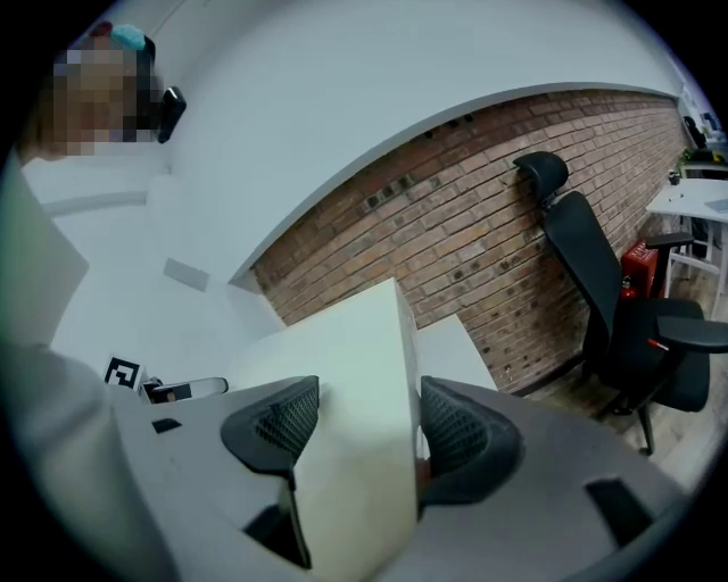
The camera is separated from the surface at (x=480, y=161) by 501 mm.
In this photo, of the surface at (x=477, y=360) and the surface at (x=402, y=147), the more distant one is the surface at (x=402, y=147).
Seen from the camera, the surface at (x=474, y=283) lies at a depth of 646 mm.
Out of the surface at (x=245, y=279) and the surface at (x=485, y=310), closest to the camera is the surface at (x=485, y=310).
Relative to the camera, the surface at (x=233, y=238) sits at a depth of 657 mm.
